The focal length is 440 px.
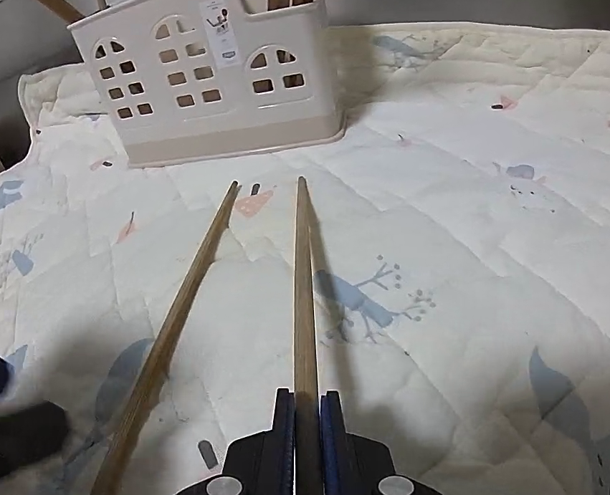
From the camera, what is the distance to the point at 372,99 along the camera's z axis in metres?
0.37

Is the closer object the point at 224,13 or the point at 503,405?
the point at 503,405

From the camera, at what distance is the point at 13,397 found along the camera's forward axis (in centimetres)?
19.0

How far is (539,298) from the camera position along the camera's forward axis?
0.18 m

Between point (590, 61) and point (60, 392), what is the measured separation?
0.46 m

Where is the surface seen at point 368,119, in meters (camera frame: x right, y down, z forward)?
(0.051, -0.105, 0.346)

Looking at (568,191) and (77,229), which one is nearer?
(568,191)

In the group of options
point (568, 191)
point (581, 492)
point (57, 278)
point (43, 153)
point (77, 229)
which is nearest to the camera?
point (581, 492)

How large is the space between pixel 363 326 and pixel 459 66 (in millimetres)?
275

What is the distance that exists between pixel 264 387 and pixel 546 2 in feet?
1.26

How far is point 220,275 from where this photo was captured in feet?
0.76

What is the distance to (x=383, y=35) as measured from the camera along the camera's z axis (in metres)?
0.35

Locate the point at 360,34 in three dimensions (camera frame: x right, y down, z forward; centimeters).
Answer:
(4.9, -19.1, 36.0)

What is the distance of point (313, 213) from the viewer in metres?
0.26

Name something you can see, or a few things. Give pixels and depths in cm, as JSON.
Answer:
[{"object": "cream house-shaped utensil holder", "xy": [210, 86], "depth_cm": 30.4}, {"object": "quilted mat", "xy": [518, 251], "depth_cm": 20.3}]

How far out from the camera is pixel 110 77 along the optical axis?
0.31m

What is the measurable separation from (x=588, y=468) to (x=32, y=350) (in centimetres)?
27.6

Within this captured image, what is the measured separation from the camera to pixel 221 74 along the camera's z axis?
0.974 feet
